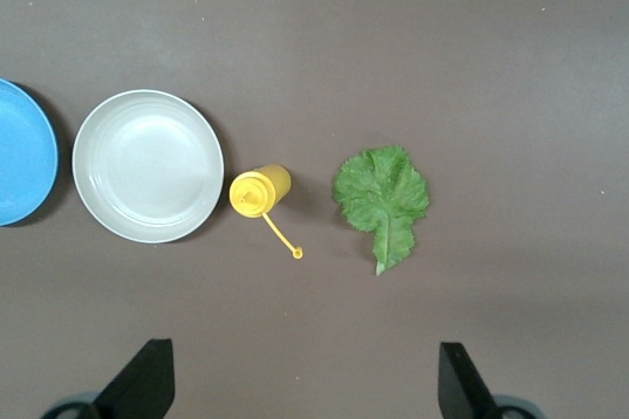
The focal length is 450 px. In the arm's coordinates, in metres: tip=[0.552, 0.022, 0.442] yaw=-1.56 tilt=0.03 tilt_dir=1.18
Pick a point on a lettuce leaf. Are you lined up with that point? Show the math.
Lettuce leaf: pixel (380, 191)
Spot straight below the gripper: (339, 199)
Error right in the image: about 0.052 m
Error up in the image: about 0.011 m
Image right, in the arm's axes = (cos(yaw), sin(yaw)) = (cos(-1.56), sin(-1.56)) = (0.011, -1.000)
Image up, in the arm's axes = (-sin(yaw), cos(yaw)) = (1.000, 0.011)
Move = error right * image right + error up * image up = 0.052 * (0.011, -1.000) + 0.011 * (1.000, 0.011) = (0.012, -0.052) m
Goal = tip + move = (0.552, 0.022) + (0.012, -0.052) = (0.564, -0.030) m
Distance to move = sqrt(0.012^2 + (-0.052)^2) = 0.053 m
Lined up (within 0.02 m)? 0.053 >= 0.02, so no
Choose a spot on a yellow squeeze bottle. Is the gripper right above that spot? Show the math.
Yellow squeeze bottle: pixel (258, 189)
Spot straight below the gripper: (339, 199)
Error right in the image: about -0.078 m
Error up in the image: about 0.030 m
Image right, in the arm's axes = (cos(yaw), sin(yaw)) = (cos(-1.56), sin(-1.56)) = (0.011, -1.000)
Image up, in the arm's axes = (-sin(yaw), cos(yaw)) = (1.000, 0.011)
Move = error right * image right + error up * image up = -0.078 * (0.011, -1.000) + 0.030 * (1.000, 0.011) = (0.029, 0.078) m
Goal = tip + move = (0.552, 0.022) + (0.029, 0.078) = (0.581, 0.100) m
Distance to move = sqrt(0.029^2 + 0.078^2) = 0.083 m
Lined up (within 0.02 m)? 0.083 >= 0.02, so no
